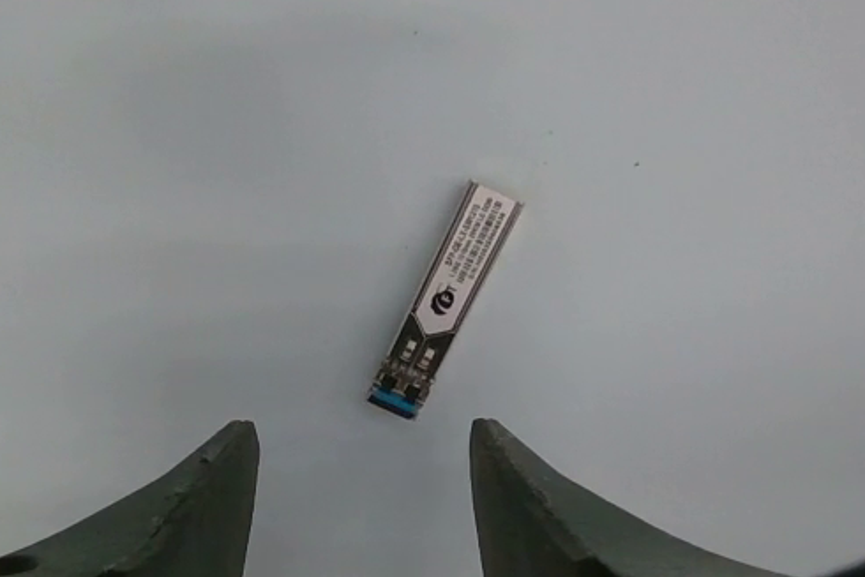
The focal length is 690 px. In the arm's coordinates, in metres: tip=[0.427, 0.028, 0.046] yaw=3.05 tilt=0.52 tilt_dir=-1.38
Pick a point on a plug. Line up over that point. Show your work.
Plug: at (445, 299)
Spot straight below the gripper: (378, 397)
Error right in the picture ≈ 0.016 m
Error up in the picture ≈ 0.026 m
Picture right, in the arm's axes = (cos(yaw), sin(yaw)) = (cos(3.05), sin(3.05)) = (-0.996, 0.091)
Picture up, in the arm's axes = (-sin(yaw), cos(yaw)) = (-0.091, -0.996)
Move = error right × picture right + error up × picture up = 0.016 × (-0.996, 0.091) + 0.026 × (-0.091, -0.996) = (-0.018, -0.024) m
New position = tip + move = (0.427, 0.028) + (-0.018, -0.024) = (0.409, 0.004) m
Length of the move = √((-0.018)² + (-0.024)²) = 0.030 m
Lined up already (within 0.02 m)? 0.030 ≥ 0.02, so no
